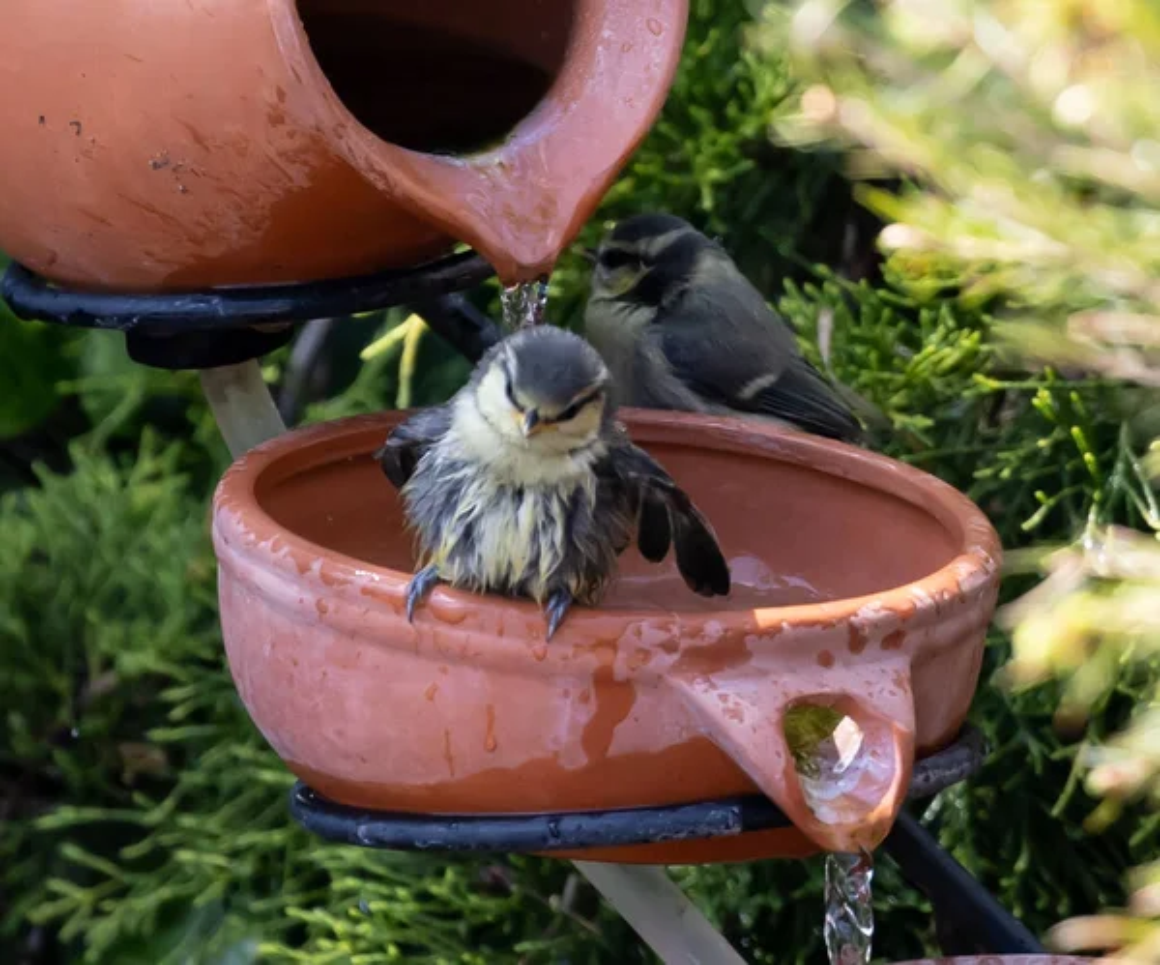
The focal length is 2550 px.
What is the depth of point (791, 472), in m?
0.81
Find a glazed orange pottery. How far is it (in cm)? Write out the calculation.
Position in the image: (619, 666)
Opposite edges: (225, 637), (979, 643)
Apparent span = √((979 - 225)² + (643 - 637)²) = 754 px
Real span ≈ 19.6 cm
Distance from the camera = focal length × real span / apparent span = 2550 × 19.6 / 754 = 66.3 cm
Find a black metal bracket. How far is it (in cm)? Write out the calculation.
Position in the image: (586, 826)
Opposite edges: (296, 820), (981, 762)
Apparent span = √((981 - 296)² + (820 - 762)²) = 687 px
Real span ≈ 17.6 cm
Distance from the camera = focal length × real span / apparent span = 2550 × 17.6 / 687 = 65.3 cm
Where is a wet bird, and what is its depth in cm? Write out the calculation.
Position in the image: (538, 484)
Opposite edges: (399, 426), (727, 569)
Apparent span = √((727 - 399)² + (569 - 426)²) = 358 px
Real span ≈ 10.4 cm
Distance from the camera = focal length × real span / apparent span = 2550 × 10.4 / 358 = 74.1 cm
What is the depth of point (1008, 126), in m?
0.55
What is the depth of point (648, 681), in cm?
63.9
